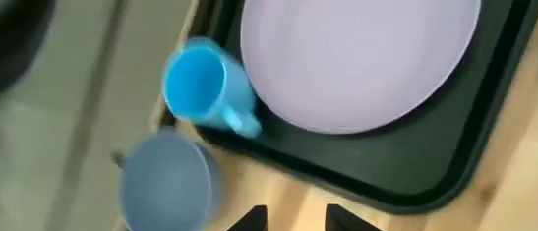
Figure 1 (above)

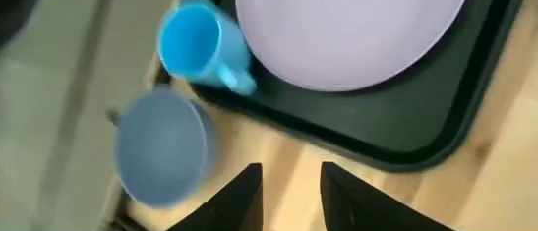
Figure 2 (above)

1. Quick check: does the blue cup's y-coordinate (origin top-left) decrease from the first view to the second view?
Yes.
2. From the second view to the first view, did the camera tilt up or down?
Up.
